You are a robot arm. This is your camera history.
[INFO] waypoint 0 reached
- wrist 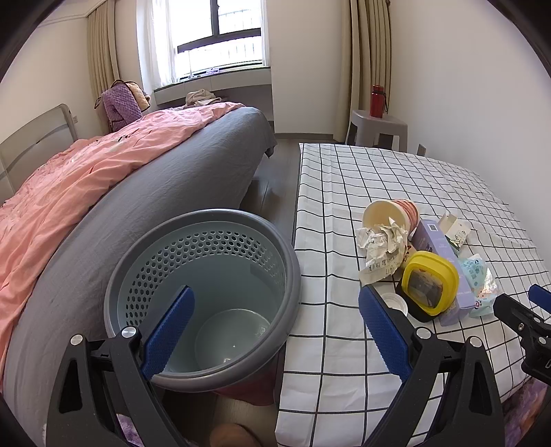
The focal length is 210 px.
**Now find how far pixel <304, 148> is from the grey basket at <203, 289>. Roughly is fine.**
0.42 m

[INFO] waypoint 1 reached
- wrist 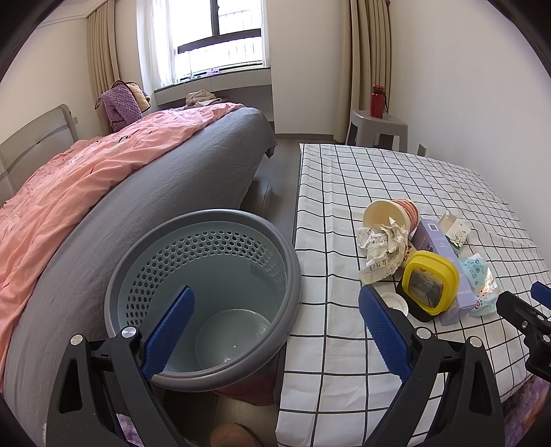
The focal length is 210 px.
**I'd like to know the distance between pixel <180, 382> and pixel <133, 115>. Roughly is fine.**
1.96 m

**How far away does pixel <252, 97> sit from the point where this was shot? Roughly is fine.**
1.99 m

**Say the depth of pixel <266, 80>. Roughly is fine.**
1.71 m

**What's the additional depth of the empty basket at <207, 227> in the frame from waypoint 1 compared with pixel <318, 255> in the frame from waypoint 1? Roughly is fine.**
0.07 m

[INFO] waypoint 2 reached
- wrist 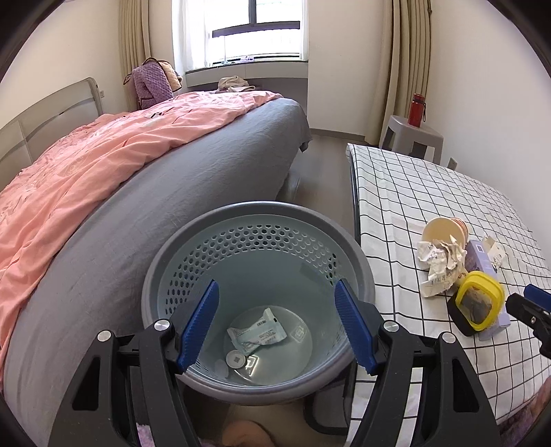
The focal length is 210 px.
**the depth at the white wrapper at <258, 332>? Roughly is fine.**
0.39 m

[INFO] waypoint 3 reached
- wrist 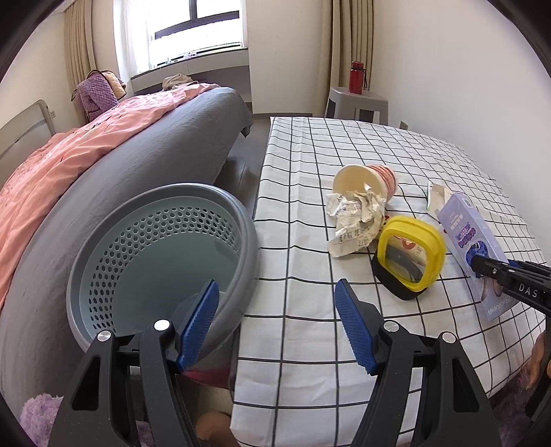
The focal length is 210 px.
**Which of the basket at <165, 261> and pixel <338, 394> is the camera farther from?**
the basket at <165, 261>

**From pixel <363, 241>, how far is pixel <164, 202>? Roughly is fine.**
0.29 m

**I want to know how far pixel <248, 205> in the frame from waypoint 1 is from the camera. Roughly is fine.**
1.20 m

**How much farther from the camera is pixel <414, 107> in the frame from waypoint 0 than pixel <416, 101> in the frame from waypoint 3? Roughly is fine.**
0.19 m

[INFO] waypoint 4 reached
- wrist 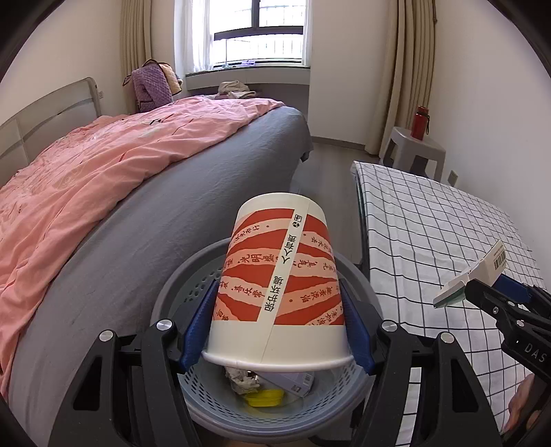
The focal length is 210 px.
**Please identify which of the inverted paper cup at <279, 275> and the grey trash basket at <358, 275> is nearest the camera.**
the inverted paper cup

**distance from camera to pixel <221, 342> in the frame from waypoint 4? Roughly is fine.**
0.07 m

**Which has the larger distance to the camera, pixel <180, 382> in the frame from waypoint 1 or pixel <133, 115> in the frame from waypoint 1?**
pixel <133, 115> in the frame from waypoint 1

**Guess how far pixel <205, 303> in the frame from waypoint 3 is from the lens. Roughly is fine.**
0.09 m

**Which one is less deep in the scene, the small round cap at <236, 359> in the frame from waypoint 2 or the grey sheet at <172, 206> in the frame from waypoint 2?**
the grey sheet

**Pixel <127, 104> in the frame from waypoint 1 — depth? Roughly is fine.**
1.19 m

